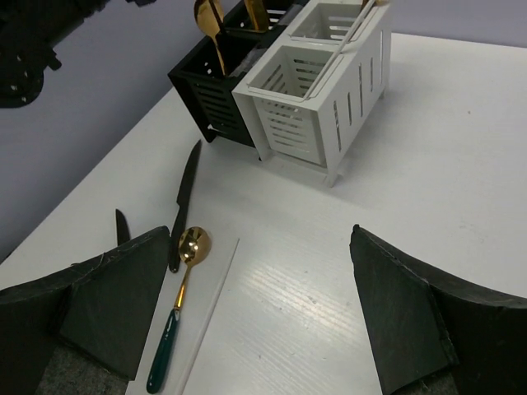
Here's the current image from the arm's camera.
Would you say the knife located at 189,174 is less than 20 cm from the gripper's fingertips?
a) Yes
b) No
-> b
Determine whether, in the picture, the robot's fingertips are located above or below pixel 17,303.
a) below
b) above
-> b
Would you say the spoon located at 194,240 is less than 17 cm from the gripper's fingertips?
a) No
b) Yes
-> a
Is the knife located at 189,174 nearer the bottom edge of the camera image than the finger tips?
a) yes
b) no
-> b
